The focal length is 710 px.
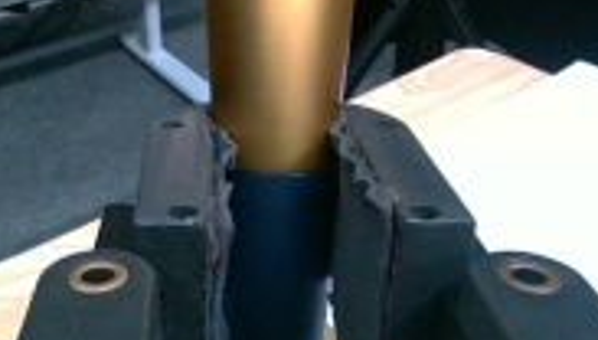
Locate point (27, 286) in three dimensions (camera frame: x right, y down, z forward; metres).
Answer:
(-0.157, 0.067, 0.397)

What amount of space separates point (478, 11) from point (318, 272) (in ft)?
4.587

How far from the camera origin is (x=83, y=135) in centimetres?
158.5

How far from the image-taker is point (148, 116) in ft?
5.445

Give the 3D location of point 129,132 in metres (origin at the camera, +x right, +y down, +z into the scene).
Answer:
(-0.394, -0.087, 1.609)

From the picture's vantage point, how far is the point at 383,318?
77 millimetres

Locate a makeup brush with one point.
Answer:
(285, 47)

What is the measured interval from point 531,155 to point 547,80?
0.136 meters

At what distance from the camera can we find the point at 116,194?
1430mm

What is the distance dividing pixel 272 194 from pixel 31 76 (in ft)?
6.084

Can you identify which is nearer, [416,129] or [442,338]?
[442,338]

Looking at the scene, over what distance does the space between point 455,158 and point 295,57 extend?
413 millimetres

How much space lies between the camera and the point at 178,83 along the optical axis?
1722mm

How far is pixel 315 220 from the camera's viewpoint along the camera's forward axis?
9.4cm

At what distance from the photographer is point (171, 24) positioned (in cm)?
205.9

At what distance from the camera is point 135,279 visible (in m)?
0.066

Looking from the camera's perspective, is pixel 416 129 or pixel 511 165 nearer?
pixel 511 165

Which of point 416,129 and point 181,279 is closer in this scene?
point 181,279
